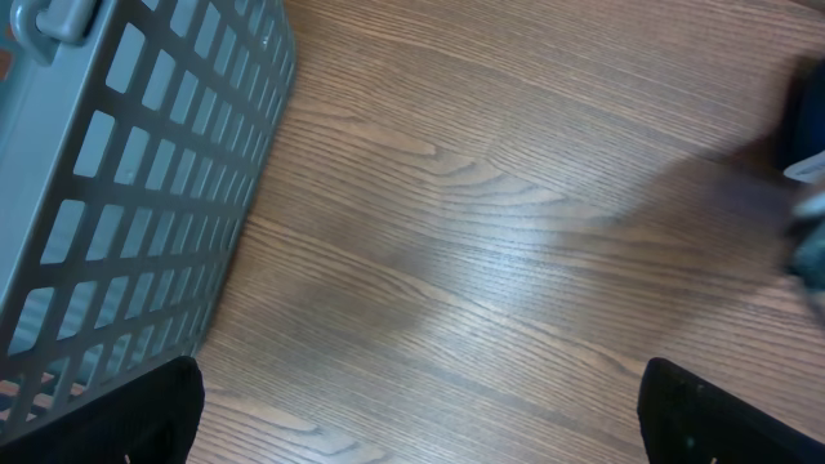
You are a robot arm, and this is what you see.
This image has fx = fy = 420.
- required fingertip move to reach the grey slatted basket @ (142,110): 11.9 cm to the left; 4.0 cm up; 11.7 cm forward
